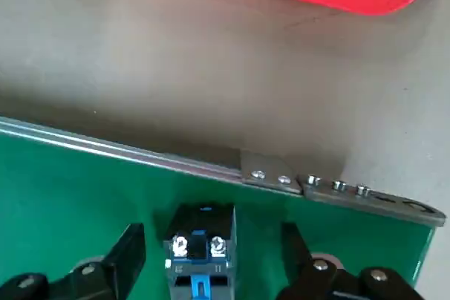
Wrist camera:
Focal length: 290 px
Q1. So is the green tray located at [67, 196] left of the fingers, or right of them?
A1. left

